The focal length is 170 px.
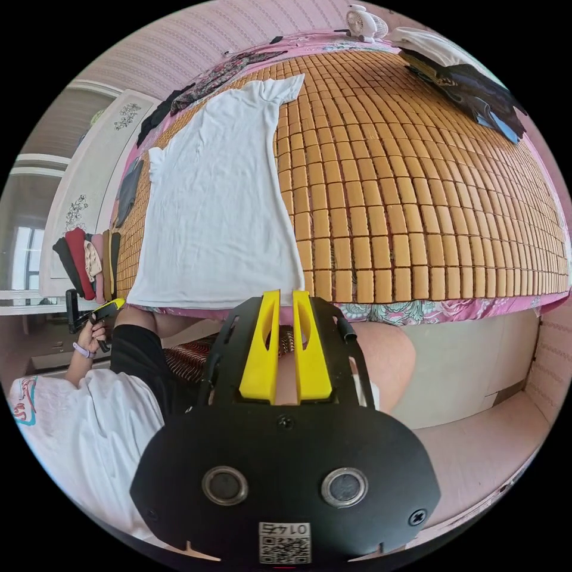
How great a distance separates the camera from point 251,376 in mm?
63

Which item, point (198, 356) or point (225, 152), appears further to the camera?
point (198, 356)

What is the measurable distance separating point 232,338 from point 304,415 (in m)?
0.050

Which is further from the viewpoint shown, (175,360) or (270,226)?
(175,360)

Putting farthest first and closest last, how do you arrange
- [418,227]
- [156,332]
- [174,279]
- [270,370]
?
[156,332] → [174,279] → [418,227] → [270,370]

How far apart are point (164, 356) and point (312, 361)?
472 millimetres

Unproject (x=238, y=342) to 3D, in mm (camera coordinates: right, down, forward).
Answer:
(-24, 24, 77)

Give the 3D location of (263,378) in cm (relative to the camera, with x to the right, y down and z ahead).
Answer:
(-1.0, 3.5, 6.3)

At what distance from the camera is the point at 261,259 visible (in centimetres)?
21.5

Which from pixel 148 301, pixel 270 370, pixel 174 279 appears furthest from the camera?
pixel 148 301

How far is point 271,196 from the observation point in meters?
0.210

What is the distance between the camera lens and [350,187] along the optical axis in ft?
0.562

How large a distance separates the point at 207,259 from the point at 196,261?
1.17 inches

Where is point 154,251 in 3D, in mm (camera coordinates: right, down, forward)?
(-331, -102, 330)

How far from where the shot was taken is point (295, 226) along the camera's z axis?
199 mm

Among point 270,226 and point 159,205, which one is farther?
point 159,205

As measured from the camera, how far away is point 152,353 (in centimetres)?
33.9

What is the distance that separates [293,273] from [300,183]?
121mm

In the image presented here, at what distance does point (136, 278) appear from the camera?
0.376 meters

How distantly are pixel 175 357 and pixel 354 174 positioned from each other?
1.738ft

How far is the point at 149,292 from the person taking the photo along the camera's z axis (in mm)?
340

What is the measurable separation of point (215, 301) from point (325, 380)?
8.89 inches

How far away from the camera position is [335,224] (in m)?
0.181
